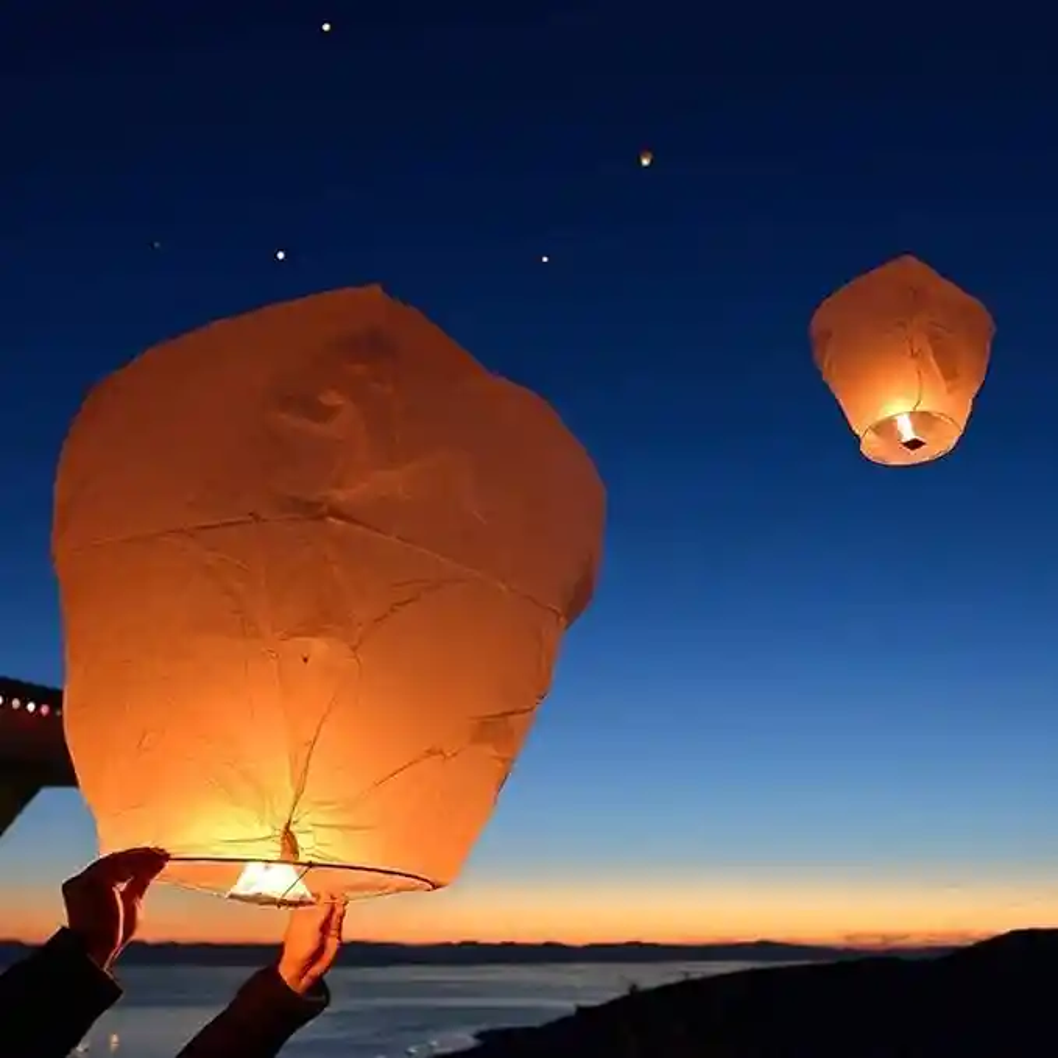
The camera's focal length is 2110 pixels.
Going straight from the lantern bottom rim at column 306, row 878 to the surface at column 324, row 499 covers 1.6ft.
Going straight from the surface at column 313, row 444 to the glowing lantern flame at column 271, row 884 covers 1.8ft.
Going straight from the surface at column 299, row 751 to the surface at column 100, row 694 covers 0.9ft.
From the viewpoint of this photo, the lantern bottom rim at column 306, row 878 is 8.6ft away.
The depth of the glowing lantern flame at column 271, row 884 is 8.6ft.
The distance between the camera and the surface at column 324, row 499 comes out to 8.6ft.
